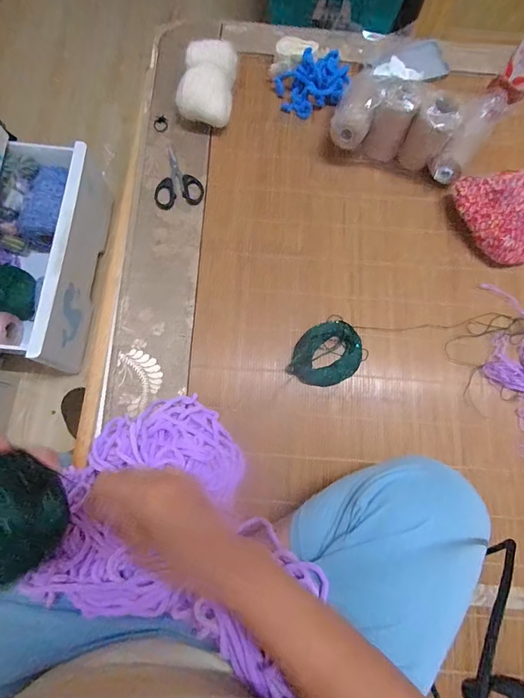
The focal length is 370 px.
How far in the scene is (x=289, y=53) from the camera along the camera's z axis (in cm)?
62.1

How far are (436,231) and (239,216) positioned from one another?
1.040 feet

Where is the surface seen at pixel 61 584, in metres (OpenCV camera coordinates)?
(-0.198, 0.234, 0.362)

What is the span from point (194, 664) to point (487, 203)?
0.672m

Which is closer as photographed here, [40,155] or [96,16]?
[40,155]

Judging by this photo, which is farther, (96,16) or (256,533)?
(96,16)

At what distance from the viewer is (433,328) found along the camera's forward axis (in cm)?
55.2

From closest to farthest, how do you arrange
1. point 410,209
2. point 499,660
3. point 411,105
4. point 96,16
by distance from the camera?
point 499,660, point 411,105, point 410,209, point 96,16

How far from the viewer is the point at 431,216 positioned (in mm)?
592

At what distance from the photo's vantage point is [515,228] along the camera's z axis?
1.754ft

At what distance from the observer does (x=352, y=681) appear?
25.1cm

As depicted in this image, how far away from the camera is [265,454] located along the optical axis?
511 millimetres

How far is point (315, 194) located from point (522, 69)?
1.173 ft

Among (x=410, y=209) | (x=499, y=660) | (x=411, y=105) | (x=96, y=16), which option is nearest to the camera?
(x=499, y=660)

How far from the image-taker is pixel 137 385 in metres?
0.529

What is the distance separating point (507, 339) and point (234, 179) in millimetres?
497

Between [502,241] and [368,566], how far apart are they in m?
0.490

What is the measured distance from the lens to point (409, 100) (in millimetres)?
515

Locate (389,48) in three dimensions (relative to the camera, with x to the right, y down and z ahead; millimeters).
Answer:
(229, -543, 659)

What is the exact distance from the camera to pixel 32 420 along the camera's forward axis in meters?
0.997

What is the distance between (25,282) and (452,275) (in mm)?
1078

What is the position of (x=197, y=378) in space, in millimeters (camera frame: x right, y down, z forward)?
(-94, 43, 534)

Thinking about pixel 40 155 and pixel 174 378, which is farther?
pixel 40 155
